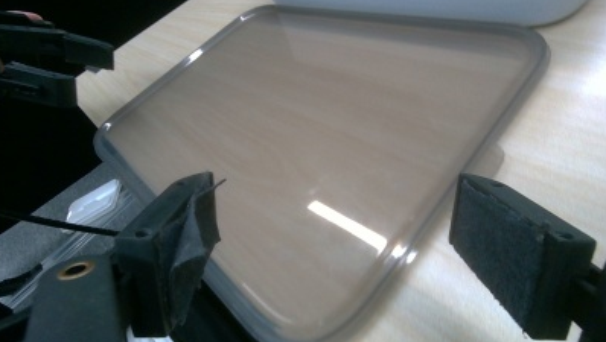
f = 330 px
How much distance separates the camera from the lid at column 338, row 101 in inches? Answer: 9.3
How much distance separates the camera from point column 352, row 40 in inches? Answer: 11.0
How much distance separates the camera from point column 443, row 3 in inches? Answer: 9.2
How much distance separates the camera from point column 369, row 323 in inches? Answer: 5.6
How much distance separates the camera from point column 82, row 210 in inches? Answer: 45.1
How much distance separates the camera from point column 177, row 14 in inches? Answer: 18.6
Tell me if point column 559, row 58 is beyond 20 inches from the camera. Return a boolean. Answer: false
